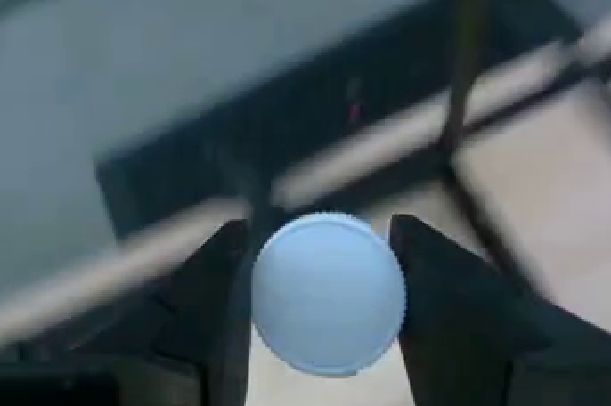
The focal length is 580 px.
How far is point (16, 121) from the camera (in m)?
1.456
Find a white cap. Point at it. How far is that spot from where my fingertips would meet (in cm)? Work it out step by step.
Where the fingertips would meet: pixel (315, 247), depth ≈ 11.0 cm
White cap: pixel (330, 291), depth ≈ 9.3 cm
Ahead = object depth − fingertip depth = 9.3 − 11.0 = -1.7 cm
Right of the fingertips ≈ 0.1 cm
Down from the fingertips ≈ 0.4 cm
Distance = √(ahead² + right² + down²) = √((-1.7)² + 0.1² + 0.4²) = 1.7 cm
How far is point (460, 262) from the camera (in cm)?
8.4
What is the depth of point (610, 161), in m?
0.275
